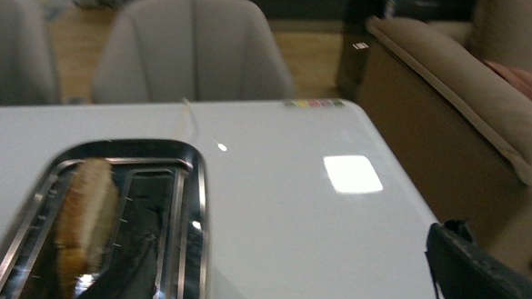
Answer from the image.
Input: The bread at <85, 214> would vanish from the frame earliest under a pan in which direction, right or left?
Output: right
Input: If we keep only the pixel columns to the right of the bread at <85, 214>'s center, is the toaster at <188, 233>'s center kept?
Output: yes
